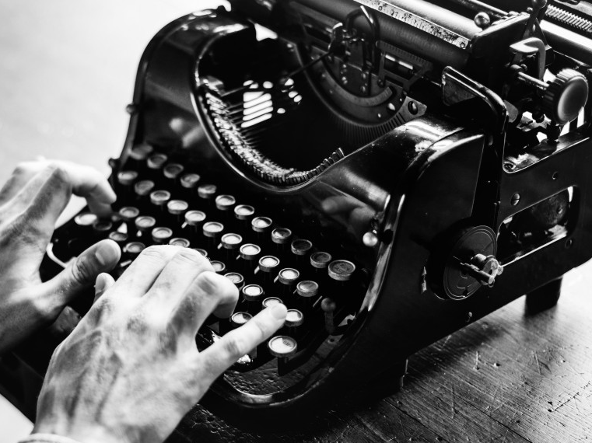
Question: How far is pixel column 271, row 144 away from the typewriter keyboard at column 232, row 253?
Answer: 0.129 m.

Question: How far away from the viewer does the typewriter keyboard at column 232, row 253 sit?
Answer: 1.007 m.

Question: Say the depth of pixel column 203, row 92.
Answer: 1.092 m.

Question: How far off is pixel column 271, row 144 from whoever took this picture?
Answer: 1.091 m.

Question: What's farther from the viewpoint: pixel column 152, row 158 or pixel column 372, row 396?
Answer: Pixel column 152, row 158.

